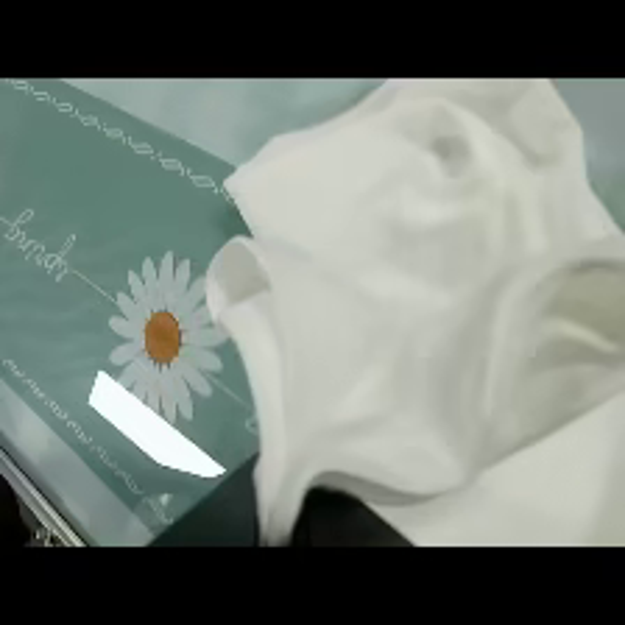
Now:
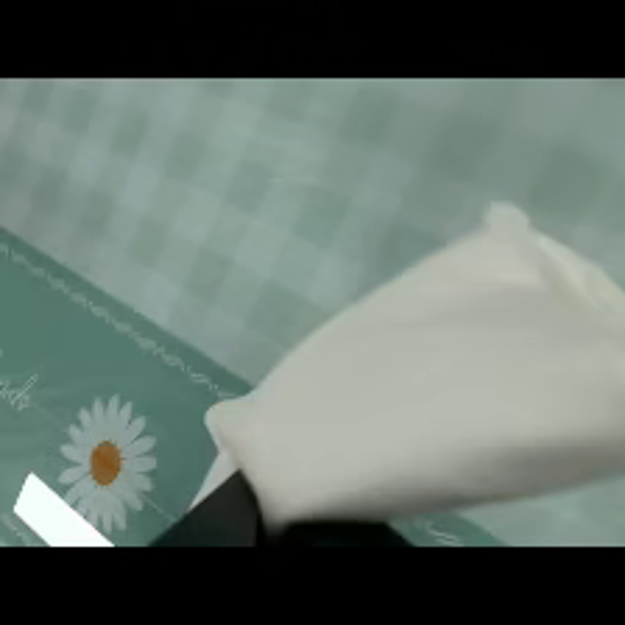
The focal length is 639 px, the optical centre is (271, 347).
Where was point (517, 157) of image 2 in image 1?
out of view
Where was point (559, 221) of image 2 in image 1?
out of view
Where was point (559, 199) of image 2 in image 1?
out of view
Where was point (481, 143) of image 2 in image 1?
out of view
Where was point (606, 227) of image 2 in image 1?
out of view
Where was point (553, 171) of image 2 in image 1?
out of view
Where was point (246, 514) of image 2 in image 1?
on the gripper
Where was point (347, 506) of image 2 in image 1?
moved
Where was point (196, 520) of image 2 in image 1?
on the gripper
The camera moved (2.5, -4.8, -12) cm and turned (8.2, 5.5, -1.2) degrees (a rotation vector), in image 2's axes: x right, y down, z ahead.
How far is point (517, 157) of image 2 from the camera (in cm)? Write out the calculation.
Match in image 1: out of view, so can't triangulate
Depth: about 40.8 cm
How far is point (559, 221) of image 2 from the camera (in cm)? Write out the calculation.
Match in image 1: out of view, so can't triangulate
Depth: about 39.5 cm
